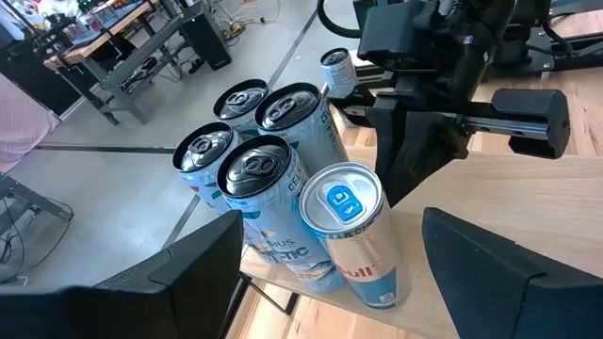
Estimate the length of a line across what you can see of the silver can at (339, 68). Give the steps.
Actual size: about 5.3 cm
Opposite edges: (324, 73), (352, 64)
Size in the image = sqrt((352 - 324)^2 + (73 - 64)^2) = 29 px
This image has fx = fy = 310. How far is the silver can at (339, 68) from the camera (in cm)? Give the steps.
Distance from the camera = focal length * actual size / size in the image = 310 * 5.3 / 29 = 56.7 cm
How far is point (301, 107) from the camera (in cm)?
22.0
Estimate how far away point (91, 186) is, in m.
2.752
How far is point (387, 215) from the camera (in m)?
0.189
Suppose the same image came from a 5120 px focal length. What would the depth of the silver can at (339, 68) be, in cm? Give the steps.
Distance from the camera = focal length * actual size / size in the image = 5120 * 5.3 / 29 = 935.7 cm
